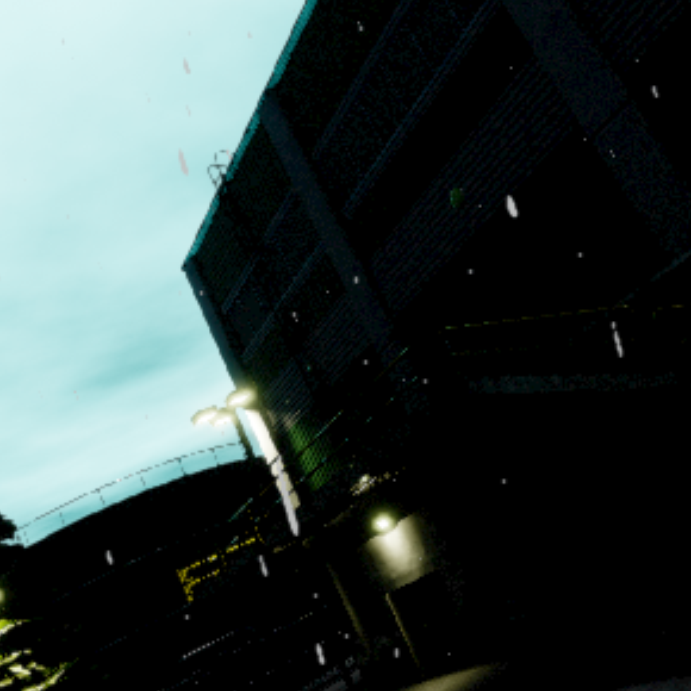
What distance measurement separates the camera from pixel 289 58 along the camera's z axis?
744 inches

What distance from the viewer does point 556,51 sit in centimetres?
1206

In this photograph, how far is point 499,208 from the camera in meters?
14.3

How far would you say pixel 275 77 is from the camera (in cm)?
1936

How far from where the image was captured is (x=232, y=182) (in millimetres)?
22897

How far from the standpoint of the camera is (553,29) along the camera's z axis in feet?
39.4
